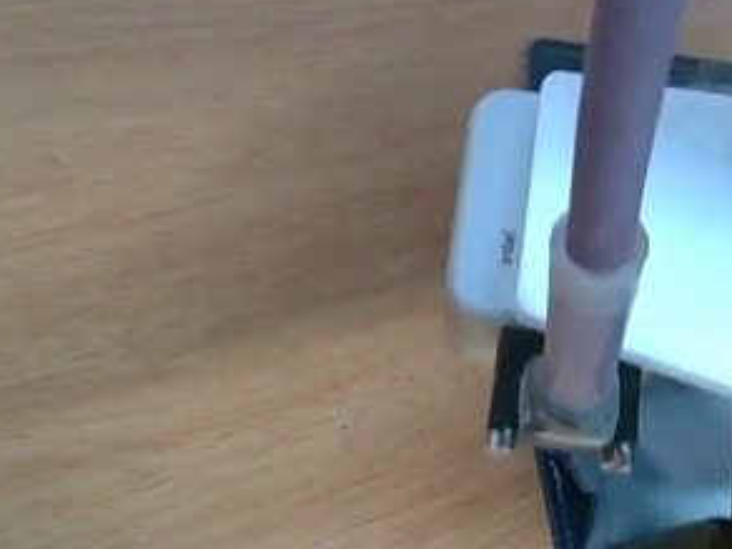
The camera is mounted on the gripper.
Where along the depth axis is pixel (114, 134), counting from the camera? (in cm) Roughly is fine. Measured from the camera, pixel (114, 134) is 24 cm away.
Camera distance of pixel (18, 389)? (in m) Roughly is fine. Relative to the camera, pixel (18, 389) sits at a depth of 0.21 m.
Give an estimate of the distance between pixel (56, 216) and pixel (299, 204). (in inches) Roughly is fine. Straight-line distance, pixel (56, 216) to pixel (299, 204): 2 in.
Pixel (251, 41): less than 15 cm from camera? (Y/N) N
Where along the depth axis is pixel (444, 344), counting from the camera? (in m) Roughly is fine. The distance between the lens and pixel (444, 344) is 0.25 m.
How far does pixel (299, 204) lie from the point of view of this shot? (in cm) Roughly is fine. From where the picture was taken, pixel (299, 204) is about 25 cm away.
